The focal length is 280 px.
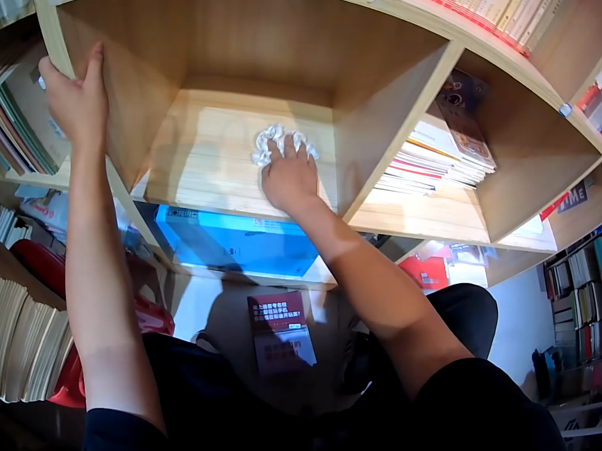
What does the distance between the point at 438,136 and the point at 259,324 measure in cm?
59.6

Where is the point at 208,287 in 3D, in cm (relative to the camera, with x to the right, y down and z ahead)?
(-29.1, 19.9, 83.4)

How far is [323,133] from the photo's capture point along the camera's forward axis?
0.600 m

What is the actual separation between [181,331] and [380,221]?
0.651 meters

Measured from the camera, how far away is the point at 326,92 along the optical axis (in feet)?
2.218

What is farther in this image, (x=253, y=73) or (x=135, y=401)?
(x=253, y=73)

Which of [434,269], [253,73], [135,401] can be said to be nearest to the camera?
[135,401]

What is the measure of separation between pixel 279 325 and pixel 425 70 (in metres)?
0.646

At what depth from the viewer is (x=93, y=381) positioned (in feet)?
0.644

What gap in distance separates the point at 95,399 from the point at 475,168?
793mm

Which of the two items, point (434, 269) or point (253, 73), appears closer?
point (253, 73)

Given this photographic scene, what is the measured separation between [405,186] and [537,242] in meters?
0.478

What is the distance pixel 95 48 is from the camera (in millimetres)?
206

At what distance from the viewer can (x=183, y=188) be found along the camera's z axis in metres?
0.455

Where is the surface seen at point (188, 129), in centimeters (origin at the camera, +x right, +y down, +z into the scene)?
(-23.4, -20.0, 52.3)

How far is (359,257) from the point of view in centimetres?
36.5

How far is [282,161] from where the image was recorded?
471mm

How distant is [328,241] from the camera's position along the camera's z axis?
38.5 centimetres

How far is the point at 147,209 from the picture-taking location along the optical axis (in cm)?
53.5

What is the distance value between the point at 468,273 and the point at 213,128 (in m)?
0.993

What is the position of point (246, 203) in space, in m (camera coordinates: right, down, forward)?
(-0.093, -0.037, 0.469)

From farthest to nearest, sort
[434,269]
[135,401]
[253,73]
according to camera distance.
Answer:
1. [434,269]
2. [253,73]
3. [135,401]
